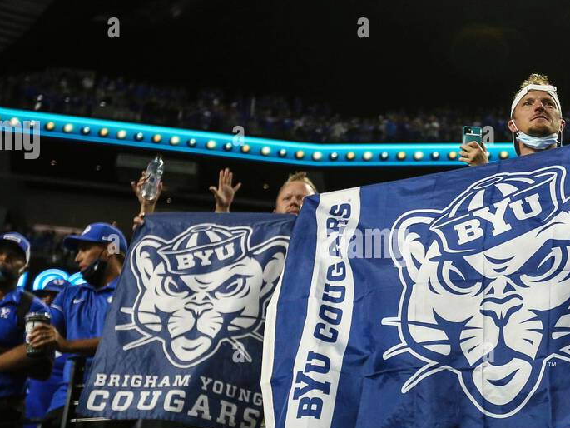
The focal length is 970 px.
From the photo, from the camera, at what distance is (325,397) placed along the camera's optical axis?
12.0 ft

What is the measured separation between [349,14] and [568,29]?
194 inches

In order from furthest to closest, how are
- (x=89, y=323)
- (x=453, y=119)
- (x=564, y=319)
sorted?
(x=453, y=119)
(x=89, y=323)
(x=564, y=319)

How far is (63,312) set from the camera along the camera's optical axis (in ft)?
19.1

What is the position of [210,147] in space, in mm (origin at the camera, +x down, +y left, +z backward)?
(-1398, 1565, -20964)

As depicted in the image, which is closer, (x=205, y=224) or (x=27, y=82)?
(x=205, y=224)

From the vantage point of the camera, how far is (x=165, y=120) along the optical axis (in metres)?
21.6

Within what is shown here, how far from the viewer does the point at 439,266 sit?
372 centimetres

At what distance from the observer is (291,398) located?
370 cm

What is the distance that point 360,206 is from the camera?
13.6ft

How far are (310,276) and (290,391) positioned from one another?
55 centimetres

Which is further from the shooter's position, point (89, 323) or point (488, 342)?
point (89, 323)

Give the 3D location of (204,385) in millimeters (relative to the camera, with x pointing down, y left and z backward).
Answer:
(732, 345, -4133)

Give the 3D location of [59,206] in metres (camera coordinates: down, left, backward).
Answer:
(-0.15, 5.35, -23.62)

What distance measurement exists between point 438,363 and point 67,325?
9.57 feet

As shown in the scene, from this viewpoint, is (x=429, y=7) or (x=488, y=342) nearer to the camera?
(x=488, y=342)

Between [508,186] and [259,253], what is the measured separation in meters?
1.25

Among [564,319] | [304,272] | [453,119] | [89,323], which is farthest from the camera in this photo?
[453,119]

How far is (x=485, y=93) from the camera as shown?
22765mm

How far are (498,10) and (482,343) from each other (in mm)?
18643

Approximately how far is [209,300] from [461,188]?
4.18 feet

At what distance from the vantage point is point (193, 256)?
4.61 meters

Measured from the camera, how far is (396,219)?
399cm
